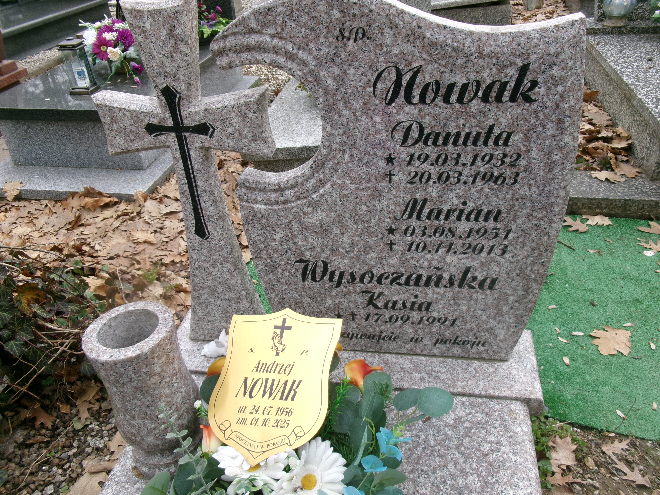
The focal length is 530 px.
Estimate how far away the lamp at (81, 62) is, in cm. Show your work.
Edges: (66, 39), (86, 94)
Physical size ~ 30.9 cm
Apparent size = sqrt((86 - 66)**2 + (94 - 39)**2) = 59 px
Depth = focal length * physical size / apparent size = 530 * 30.9 / 59 = 277.6 cm
